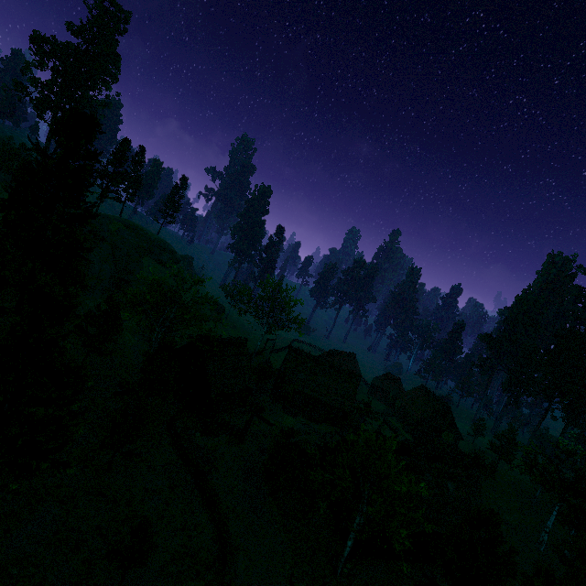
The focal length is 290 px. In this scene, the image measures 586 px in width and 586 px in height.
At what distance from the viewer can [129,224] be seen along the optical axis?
62938 mm

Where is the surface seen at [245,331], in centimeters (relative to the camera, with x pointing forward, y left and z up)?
(7394, 1190, -982)

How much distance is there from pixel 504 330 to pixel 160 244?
89801 mm

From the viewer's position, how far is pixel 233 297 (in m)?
72.9

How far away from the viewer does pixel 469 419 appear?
7775 centimetres

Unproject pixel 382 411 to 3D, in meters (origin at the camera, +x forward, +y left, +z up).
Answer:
(62.03, -18.90, -25.10)

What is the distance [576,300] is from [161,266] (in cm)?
10546

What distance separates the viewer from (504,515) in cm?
3872

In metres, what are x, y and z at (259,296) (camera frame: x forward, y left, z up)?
(56.72, 6.47, -0.62)

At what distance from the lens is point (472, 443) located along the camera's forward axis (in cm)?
6284

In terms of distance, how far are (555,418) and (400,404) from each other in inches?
1318

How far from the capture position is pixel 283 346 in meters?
77.7

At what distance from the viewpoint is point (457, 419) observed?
76500mm

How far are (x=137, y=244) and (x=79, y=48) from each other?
4029 centimetres

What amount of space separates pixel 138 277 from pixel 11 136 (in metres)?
68.9

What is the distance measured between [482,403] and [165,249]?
88.2 m

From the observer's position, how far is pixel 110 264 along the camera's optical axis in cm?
5238

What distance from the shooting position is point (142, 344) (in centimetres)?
4403
